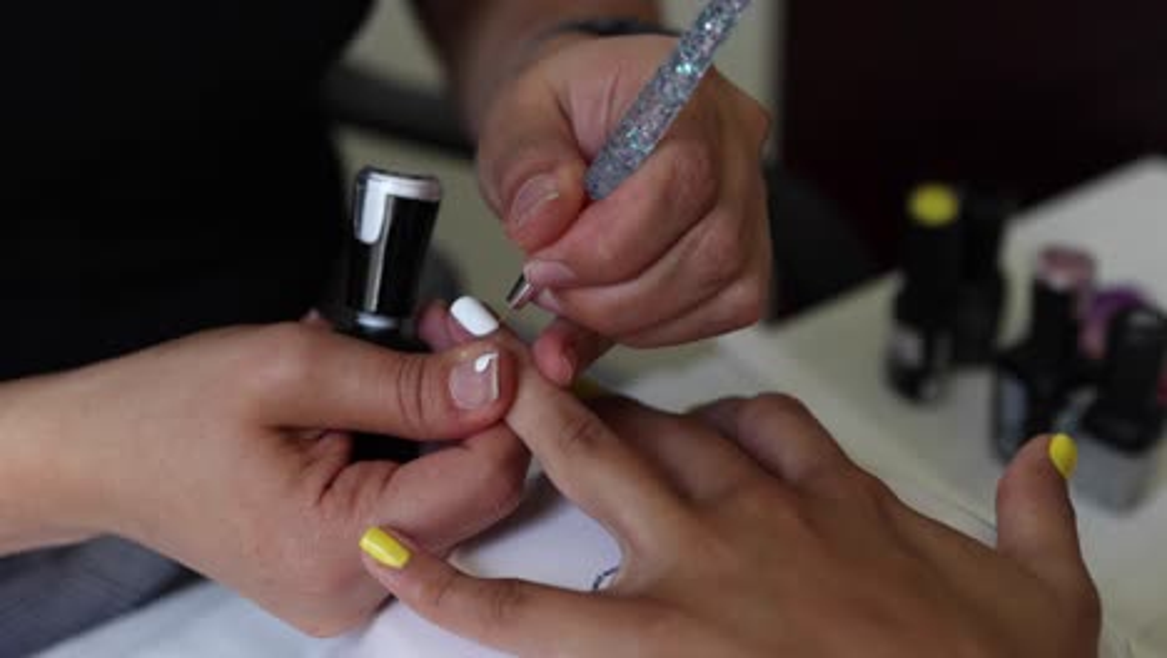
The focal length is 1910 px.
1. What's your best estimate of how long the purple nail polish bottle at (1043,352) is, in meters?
I make the purple nail polish bottle at (1043,352) about 0.073 m.
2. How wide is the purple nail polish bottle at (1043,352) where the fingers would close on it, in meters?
Roughly 0.026 m.
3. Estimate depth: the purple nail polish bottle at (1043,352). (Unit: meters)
The camera is 0.639 m from the purple nail polish bottle at (1043,352).
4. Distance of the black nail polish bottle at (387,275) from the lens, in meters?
0.503 m from the camera.
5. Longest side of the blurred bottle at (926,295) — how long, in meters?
0.077 m.
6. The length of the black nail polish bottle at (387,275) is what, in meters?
It's 0.075 m long.
